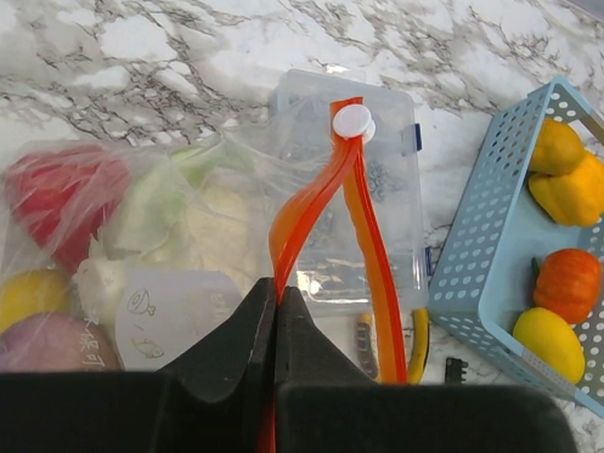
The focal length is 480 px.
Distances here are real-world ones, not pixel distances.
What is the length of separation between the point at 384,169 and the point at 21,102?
0.304m

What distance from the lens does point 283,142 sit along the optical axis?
421 mm

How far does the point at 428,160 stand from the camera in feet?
1.670

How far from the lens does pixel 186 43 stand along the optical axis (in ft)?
1.309

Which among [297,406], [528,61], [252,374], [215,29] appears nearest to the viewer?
[297,406]

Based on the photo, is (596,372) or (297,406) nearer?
(297,406)

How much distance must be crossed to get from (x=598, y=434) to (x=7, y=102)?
27.77 inches

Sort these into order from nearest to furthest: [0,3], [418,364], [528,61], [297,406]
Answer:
[297,406] < [0,3] < [418,364] < [528,61]

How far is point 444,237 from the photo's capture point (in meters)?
0.500

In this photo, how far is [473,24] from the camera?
0.583 meters

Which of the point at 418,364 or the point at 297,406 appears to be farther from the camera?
the point at 418,364

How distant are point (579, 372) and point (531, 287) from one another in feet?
0.351

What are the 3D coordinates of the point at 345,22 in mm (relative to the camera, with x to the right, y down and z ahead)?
(44, -207, 486)

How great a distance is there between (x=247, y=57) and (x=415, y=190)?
192 millimetres

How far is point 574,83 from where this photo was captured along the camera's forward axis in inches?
26.33

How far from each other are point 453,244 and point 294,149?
186 mm

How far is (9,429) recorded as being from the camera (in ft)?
0.098

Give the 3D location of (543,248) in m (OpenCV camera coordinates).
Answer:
(0.290, 0.027, 0.571)

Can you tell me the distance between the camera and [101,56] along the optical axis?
14.29 inches

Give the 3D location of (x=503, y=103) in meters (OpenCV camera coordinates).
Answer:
(0.247, -0.150, 0.586)

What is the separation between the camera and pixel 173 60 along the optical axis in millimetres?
390

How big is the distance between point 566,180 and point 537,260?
9.9 centimetres

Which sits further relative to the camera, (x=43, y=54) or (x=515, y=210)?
(x=515, y=210)
